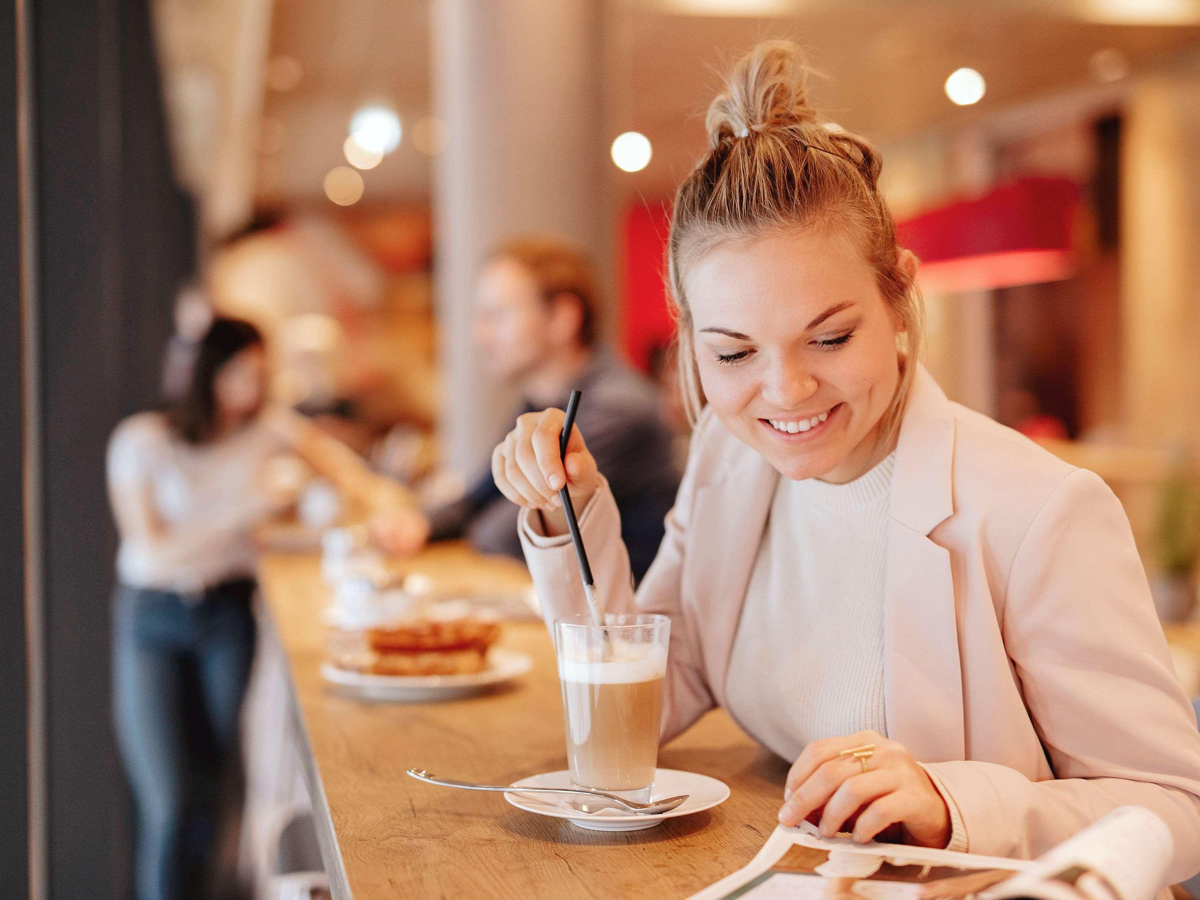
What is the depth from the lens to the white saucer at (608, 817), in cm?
121.2
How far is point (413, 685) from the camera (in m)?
1.84
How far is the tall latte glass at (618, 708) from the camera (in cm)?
117.4
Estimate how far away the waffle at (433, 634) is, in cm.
191.3
